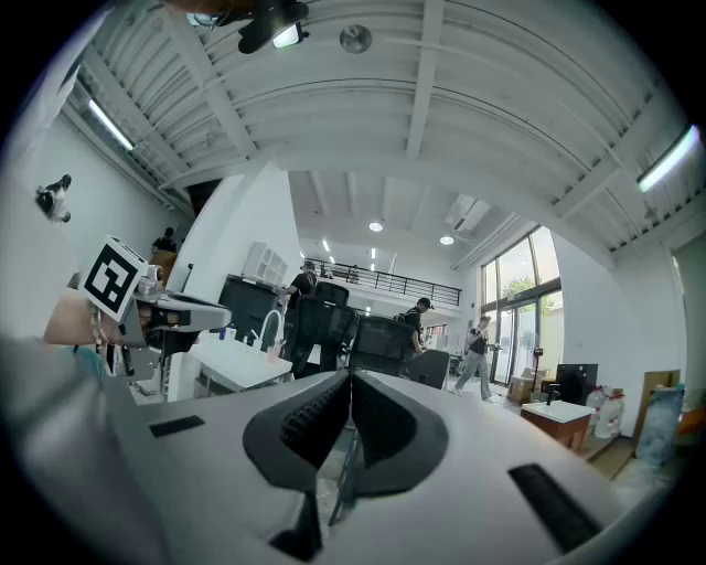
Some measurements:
Out of the spot at pixel (446, 199) and the spot at pixel (256, 380), closest to the camera is the spot at pixel (256, 380).
The spot at pixel (402, 292) lies at roughly 22 feet from the camera.
The spot at pixel (380, 283) lies at a distance from the spot at pixel (256, 380) of about 21 feet.
The spot at pixel (472, 289) is farther from the camera than the spot at pixel (364, 170) by 14 feet.
Along the camera's viewing axis, the spot at pixel (380, 283) is 22 feet out.
